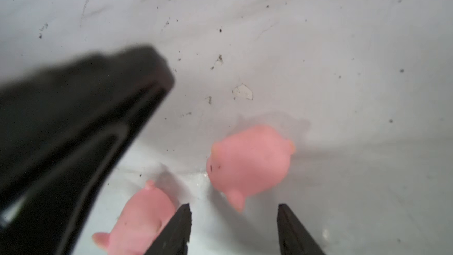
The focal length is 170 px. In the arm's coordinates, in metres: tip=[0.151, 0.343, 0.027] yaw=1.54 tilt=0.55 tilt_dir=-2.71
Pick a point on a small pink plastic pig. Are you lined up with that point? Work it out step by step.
Small pink plastic pig: pixel (148, 211)
Going straight down, the gripper lands at: (237, 200)
Gap right in the picture ≈ -0.047 m
Gap up in the picture ≈ -0.002 m
Picture right, in the arm's axes = (cos(yaw), sin(yaw)) = (cos(1.54), sin(1.54)) = (0.031, 1.000)
Picture up, in the arm's axes = (-sin(yaw), cos(yaw)) = (-1.000, 0.031)
Move = gap right * picture right + gap up * picture up = -0.047 * (0.031, 1.000) + (-0.002) * (-1.000, 0.031) = (0.001, -0.047) m
Goal = tip + move = (0.151, 0.343) + (0.001, -0.047) = (0.152, 0.296) m
Distance to move = sqrt(0.001^2 + (-0.047)^2) = 0.047 m
Lined up (within 0.02 m)? 0.047 >= 0.02, so no
